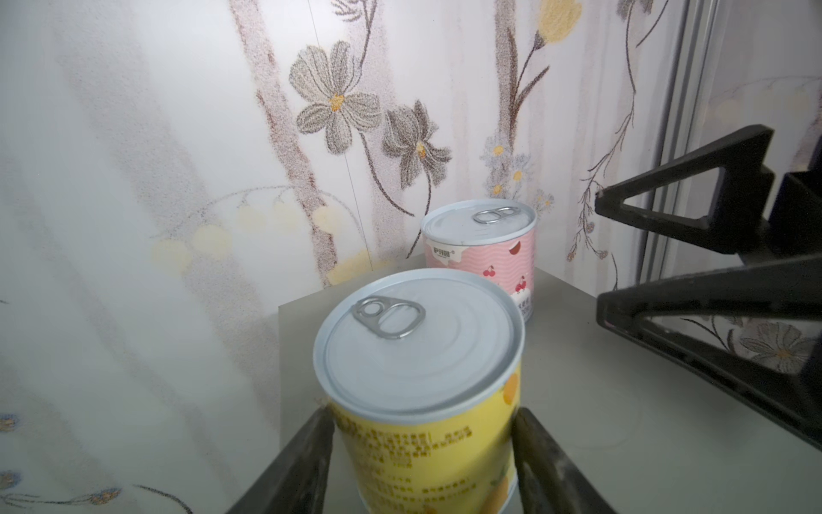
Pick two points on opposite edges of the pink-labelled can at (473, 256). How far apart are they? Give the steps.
Physical span ~ 6.7 cm
Opposite edges: (425, 254), (534, 260)
Apparent span = sqrt((534 - 425)**2 + (260 - 254)**2) = 109 px
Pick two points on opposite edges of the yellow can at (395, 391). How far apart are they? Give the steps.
Physical span ~ 5.8 cm
Opposite edges: (326, 391), (519, 391)
Apparent span = 519 - 326 = 193 px
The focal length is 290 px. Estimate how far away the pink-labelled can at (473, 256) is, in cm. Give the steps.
Depth = focal length * physical span / apparent span = 290 * 6.7 / 109 = 17.8 cm
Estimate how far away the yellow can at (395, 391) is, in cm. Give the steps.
Depth = focal length * physical span / apparent span = 290 * 5.8 / 193 = 8.7 cm
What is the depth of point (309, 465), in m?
0.08
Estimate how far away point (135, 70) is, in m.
0.24
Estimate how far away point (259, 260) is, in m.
0.33
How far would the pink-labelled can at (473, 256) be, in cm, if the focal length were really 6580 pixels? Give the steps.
Depth = focal length * physical span / apparent span = 6580 * 6.7 / 109 = 404.5 cm
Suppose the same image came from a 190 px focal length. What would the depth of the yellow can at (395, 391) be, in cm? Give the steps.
Depth = focal length * physical span / apparent span = 190 * 5.8 / 193 = 5.7 cm
